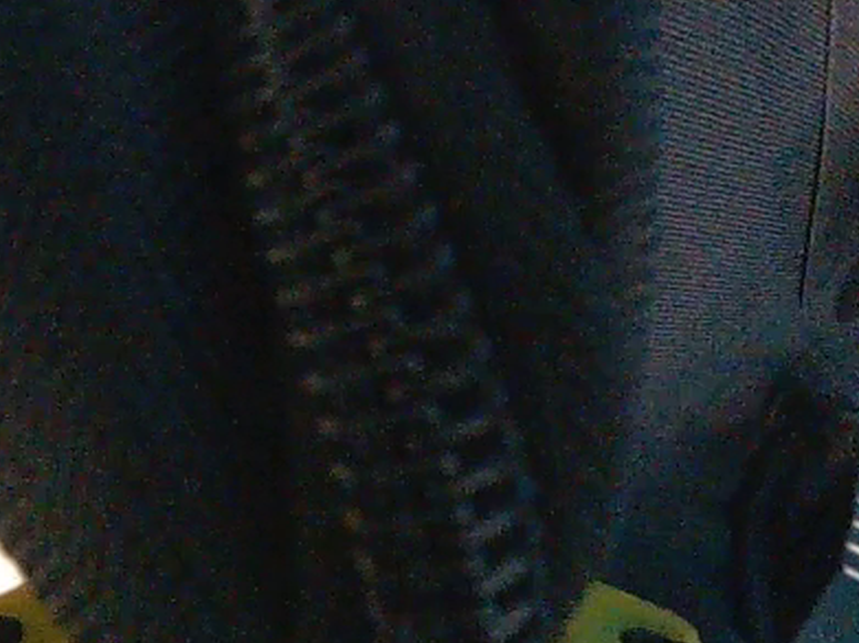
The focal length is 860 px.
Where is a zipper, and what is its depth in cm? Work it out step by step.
Position in the image: (403, 396)
Endpoints: (262, 254), (436, 206)
Size in the image = sqrt((436 - 262)**2 + (254 - 206)**2) = 180 px
Real size ~ 1.2 cm
Distance = focal length * real size / size in the image = 860 * 1.2 / 180 = 5.7 cm
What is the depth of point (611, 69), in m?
0.057
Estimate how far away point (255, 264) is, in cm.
5.9
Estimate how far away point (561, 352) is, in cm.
5.6
